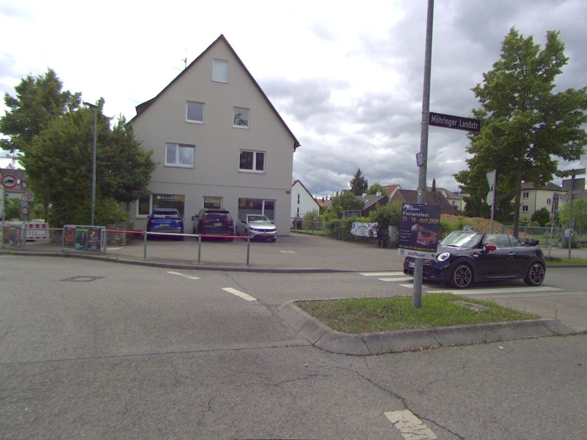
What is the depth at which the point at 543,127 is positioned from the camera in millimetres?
14870

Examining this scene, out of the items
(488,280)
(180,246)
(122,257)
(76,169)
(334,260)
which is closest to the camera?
(488,280)

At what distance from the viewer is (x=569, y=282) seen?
10.2 metres

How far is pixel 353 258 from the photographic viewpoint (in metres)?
13.8

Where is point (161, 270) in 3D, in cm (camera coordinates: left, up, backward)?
(372, -137, -1000)

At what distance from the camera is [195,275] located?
9.19 metres

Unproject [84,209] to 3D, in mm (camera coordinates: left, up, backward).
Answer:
(9497, 467, -15986)

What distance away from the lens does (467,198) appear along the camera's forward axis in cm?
8149

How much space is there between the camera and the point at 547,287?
30.0 ft

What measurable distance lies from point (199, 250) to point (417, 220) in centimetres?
973

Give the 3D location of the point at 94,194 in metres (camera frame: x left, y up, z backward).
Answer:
(9.38, 1.16, -16.53)

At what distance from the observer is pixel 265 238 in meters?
20.5

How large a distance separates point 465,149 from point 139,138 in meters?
16.8

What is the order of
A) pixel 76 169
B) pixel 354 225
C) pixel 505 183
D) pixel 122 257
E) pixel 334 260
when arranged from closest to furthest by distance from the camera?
pixel 122 257 < pixel 334 260 < pixel 76 169 < pixel 505 183 < pixel 354 225

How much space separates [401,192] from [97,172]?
6727cm

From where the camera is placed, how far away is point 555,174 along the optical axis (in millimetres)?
16600

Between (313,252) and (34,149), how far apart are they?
13.6 meters

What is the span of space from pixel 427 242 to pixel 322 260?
22.8ft

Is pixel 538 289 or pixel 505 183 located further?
pixel 505 183

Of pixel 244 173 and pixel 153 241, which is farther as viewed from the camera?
pixel 244 173

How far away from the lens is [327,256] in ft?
46.5

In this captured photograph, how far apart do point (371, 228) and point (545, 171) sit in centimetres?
823

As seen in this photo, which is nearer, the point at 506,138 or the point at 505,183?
the point at 506,138
